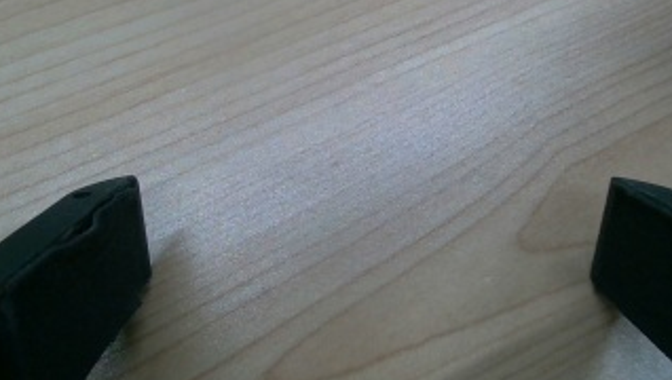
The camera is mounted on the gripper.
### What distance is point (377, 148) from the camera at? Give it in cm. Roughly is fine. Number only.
11

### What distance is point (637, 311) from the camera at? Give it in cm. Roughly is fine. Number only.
8

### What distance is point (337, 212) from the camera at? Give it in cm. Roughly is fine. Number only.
10

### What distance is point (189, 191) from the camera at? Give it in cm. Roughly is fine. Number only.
11

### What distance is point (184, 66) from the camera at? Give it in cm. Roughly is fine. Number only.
12

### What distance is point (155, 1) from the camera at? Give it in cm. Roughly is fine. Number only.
13

